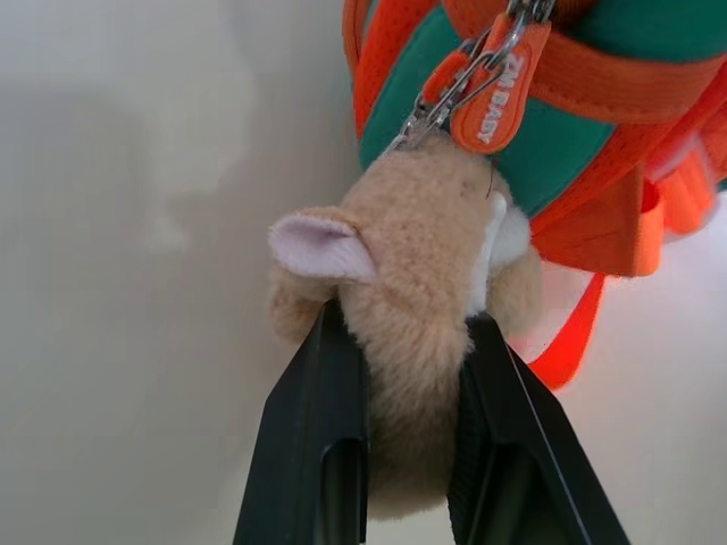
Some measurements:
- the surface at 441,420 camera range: 7 cm.
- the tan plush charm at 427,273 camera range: 7 cm.
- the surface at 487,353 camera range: 7 cm.
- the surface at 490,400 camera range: 6 cm.
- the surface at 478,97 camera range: 8 cm.
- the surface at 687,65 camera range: 8 cm.
